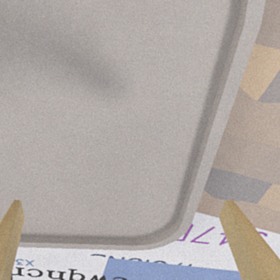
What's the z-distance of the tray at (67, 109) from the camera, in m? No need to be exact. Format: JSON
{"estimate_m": 0.17}
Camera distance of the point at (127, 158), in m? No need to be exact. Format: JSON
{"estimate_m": 0.19}
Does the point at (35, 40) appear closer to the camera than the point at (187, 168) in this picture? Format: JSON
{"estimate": true}
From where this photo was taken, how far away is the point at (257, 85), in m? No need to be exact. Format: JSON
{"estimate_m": 0.17}
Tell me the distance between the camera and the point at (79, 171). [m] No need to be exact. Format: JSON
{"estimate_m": 0.20}
